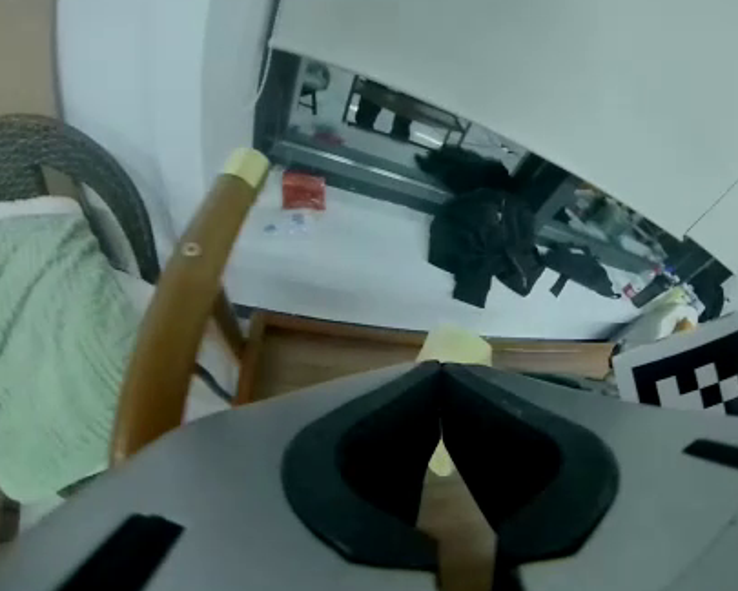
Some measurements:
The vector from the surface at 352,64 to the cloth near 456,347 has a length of 55.8 centimeters.
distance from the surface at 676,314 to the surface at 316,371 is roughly 152.0 centimeters
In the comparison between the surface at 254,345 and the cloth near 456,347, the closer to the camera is the cloth near 456,347.
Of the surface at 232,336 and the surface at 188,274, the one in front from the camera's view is the surface at 188,274.
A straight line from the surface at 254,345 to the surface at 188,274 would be 12.4 centimeters long.
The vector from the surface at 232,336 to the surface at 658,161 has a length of 110.8 centimeters.
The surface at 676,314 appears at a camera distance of 79.7 centimeters.
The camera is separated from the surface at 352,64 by 43.6 centimeters.
